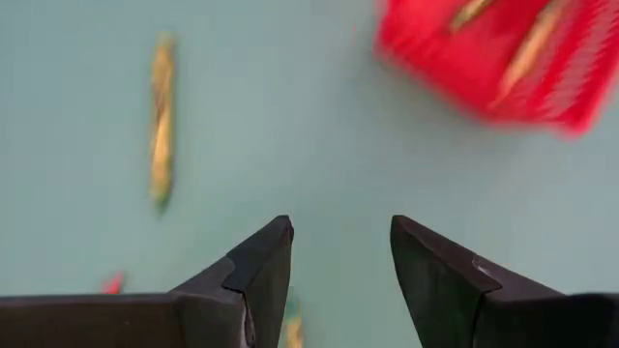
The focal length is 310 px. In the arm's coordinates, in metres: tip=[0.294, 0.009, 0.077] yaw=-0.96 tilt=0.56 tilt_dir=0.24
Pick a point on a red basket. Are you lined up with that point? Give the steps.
Red basket: pixel (493, 48)
Spot straight below the gripper: (301, 230)
Gap right in the image ≈ 0.122 m
Gap up in the image ≈ 0.117 m
Image right, in the arm's axes = (cos(yaw), sin(yaw)) = (cos(-0.96), sin(-0.96)) = (0.574, -0.819)
Image up, in the arm's axes = (-sin(yaw), cos(yaw)) = (0.819, 0.574)
Move = gap right · image right + gap up · image up = 0.122 · (0.574, -0.819) + 0.117 · (0.819, 0.574) = (0.166, -0.033) m
Goal = tip + move = (0.294, 0.009) + (0.166, -0.033) = (0.460, -0.024) m
Distance to move = √(0.166² + (-0.033)²) = 0.169 m
Lined up (within 0.02 m)? 0.169 ≥ 0.02, so no
